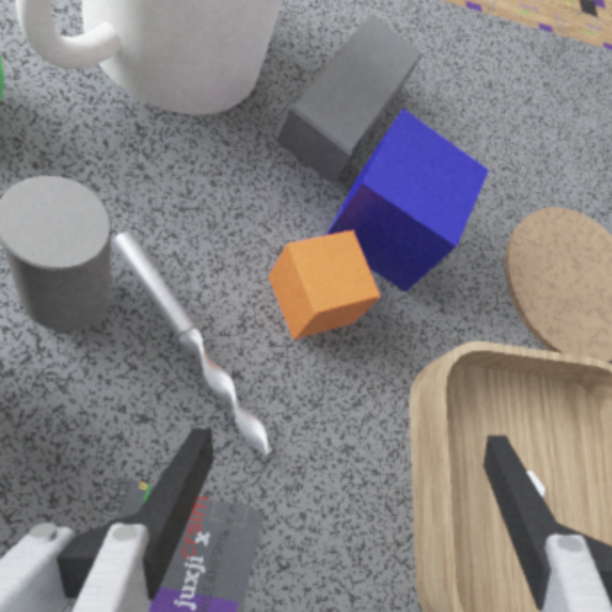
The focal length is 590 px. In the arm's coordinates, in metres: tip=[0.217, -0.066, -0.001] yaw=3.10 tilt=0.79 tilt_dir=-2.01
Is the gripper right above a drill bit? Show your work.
Drill bit: at (189, 335)
Spot straight below the gripper: (273, 483)
Gap right in the image ≈ -0.037 m
Gap up in the image ≈ 0.051 m
Image right, in the arm's axes = (cos(yaw), sin(yaw)) = (cos(3.10), sin(3.10)) = (-0.999, 0.042)
Image up, in the arm's axes = (-sin(yaw), cos(yaw)) = (-0.042, -0.999)
Move = gap right × image right + gap up × image up = -0.037 × (-0.999, 0.042) + 0.051 × (-0.042, -0.999) = (0.035, -0.053) m
New position = tip + move = (0.217, -0.066) + (0.035, -0.053) = (0.252, -0.119) m
Length of the move = √(0.035² + (-0.053)²) = 0.064 m
Lined up (within 0.02 m)? 0.064 ≥ 0.02, so no
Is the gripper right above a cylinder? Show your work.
Cylinder: at (57, 251)
Spot straight below the gripper: (273, 483)
Gap right in the image ≈ -0.078 m
Gap up in the image ≈ 0.053 m
Image right, in the arm's axes = (cos(yaw), sin(yaw)) = (cos(3.10), sin(3.10)) = (-0.999, 0.042)
Image up, in the arm's axes = (-sin(yaw), cos(yaw)) = (-0.042, -0.999)
Move = gap right × image right + gap up × image up = -0.078 × (-0.999, 0.042) + 0.053 × (-0.042, -0.999) = (0.076, -0.056) m
New position = tip + move = (0.217, -0.066) + (0.076, -0.056) = (0.293, -0.122) m
Length of the move = √(0.076² + (-0.056)²) = 0.094 m
Lined up (within 0.02 m)? 0.094 ≥ 0.02, so no
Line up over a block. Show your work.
Block: at (322, 283)
Spot straight below the gripper: (273, 483)
Gap right in the image ≈ 0.007 m
Gap up in the image ≈ 0.071 m
Image right, in the arm's axes = (cos(yaw), sin(yaw)) = (cos(3.10), sin(3.10)) = (-0.999, 0.042)
Image up, in the arm's axes = (-sin(yaw), cos(yaw)) = (-0.042, -0.999)
Move = gap right × image right + gap up × image up = 0.007 × (-0.999, 0.042) + 0.071 × (-0.042, -0.999) = (-0.010, -0.071) m
New position = tip + move = (0.217, -0.066) + (-0.010, -0.071) = (0.207, -0.137) m
Length of the move = √((-0.010)² + (-0.071)²) = 0.072 m
Lined up already (within 0.02 m)? 0.072 ≥ 0.02, so no
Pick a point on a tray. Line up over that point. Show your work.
Tray: at (557, 443)
Spot straight below the gripper: (273, 483)
Gap right in the image ≈ 0.132 m
Gap up in the image ≈ 0.029 m
Image right, in the arm's axes = (cos(yaw), sin(yaw)) = (cos(3.10), sin(3.10)) = (-0.999, 0.042)
Image up, in the arm's axes = (-sin(yaw), cos(yaw)) = (-0.042, -0.999)
Move = gap right × image right + gap up × image up = 0.132 × (-0.999, 0.042) + 0.029 × (-0.042, -0.999) = (-0.133, -0.023) m
New position = tip + move = (0.217, -0.066) + (-0.133, -0.023) = (0.084, -0.089) m
Length of the move = √((-0.133)² + (-0.023)²) = 0.135 m
Lined up already (within 0.02 m)? 0.135 ≥ 0.02, so no
